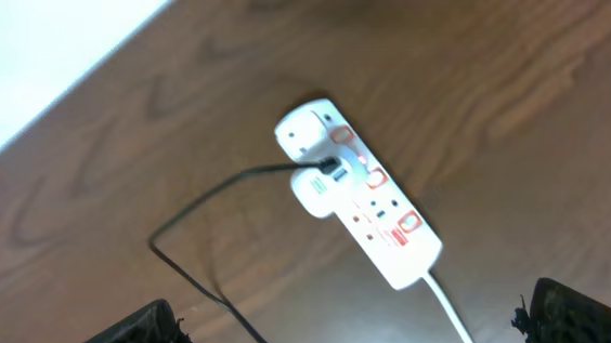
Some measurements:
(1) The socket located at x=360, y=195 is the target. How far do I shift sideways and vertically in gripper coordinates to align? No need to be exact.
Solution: Shift 0.02 m right and 0.08 m down.
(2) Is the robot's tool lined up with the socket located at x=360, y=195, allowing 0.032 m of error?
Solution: no
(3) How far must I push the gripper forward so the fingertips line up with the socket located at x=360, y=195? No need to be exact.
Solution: Around 0.25 m forward.
